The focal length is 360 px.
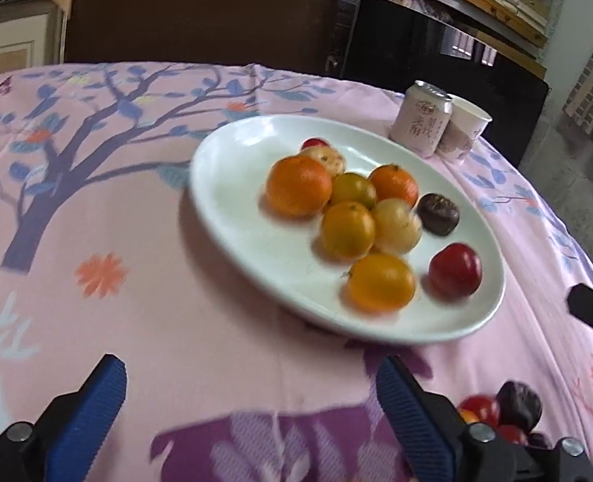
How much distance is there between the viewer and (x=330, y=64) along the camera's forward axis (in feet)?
3.557

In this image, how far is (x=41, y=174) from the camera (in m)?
0.237

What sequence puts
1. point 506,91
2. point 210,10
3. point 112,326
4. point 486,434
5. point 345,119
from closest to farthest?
point 486,434
point 112,326
point 345,119
point 210,10
point 506,91

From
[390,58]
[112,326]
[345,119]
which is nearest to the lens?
[112,326]

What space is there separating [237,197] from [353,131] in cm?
16.8

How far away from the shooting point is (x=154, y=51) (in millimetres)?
900

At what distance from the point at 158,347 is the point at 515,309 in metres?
0.291

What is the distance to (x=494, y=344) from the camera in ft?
0.779

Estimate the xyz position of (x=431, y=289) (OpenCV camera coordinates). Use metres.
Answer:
(0.100, 0.034, 0.248)

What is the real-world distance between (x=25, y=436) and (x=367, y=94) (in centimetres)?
63.3

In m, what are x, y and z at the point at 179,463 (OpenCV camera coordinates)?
(-0.050, 0.099, 0.129)

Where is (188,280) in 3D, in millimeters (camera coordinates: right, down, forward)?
(-64, 23, 204)

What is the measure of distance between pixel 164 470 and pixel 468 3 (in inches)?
60.37

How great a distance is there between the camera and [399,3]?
997mm

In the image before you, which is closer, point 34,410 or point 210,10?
point 34,410

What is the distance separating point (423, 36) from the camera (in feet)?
3.239

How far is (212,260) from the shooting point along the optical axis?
0.722ft

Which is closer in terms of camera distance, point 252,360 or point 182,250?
point 252,360

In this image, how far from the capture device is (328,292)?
21.7cm

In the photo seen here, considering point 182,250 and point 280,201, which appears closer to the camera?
point 182,250

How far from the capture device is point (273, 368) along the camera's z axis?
17.9 centimetres

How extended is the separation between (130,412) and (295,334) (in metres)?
0.100

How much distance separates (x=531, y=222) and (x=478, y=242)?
186mm
